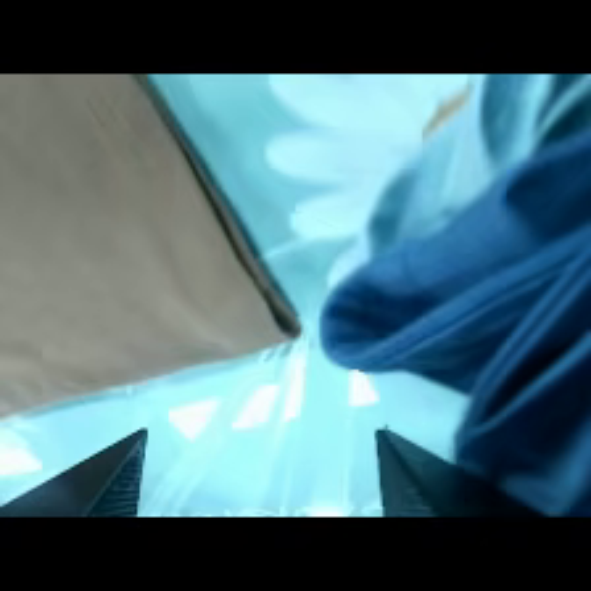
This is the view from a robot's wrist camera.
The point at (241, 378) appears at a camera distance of 24 cm.
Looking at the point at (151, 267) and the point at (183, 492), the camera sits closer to the point at (151, 267).
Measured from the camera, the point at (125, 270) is 23 cm away.
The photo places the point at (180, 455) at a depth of 29 cm.
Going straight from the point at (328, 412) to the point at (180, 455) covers 9 cm.
